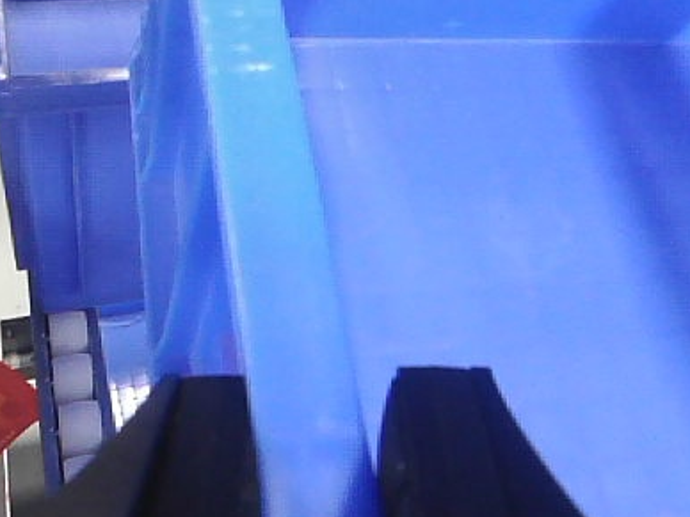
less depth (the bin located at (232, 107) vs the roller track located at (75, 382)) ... The bin.
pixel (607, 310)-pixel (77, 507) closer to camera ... Pixel (77, 507).
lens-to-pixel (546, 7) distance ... 36.9 cm.
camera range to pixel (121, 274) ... 60.8 cm.
